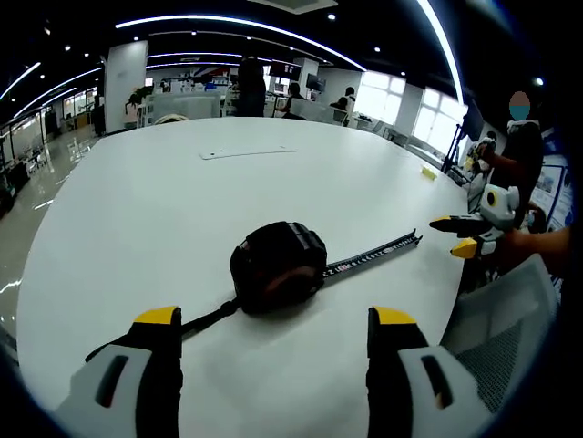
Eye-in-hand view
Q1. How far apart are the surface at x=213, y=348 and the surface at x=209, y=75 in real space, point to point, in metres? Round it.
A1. 7.15m

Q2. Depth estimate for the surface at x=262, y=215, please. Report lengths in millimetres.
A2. 297mm

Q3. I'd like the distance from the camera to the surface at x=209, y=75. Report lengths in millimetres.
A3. 4597mm

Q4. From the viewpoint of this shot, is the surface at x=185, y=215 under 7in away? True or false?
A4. false

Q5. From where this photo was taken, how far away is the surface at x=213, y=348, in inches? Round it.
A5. 5in

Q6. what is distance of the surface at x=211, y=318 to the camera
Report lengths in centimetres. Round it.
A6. 16cm

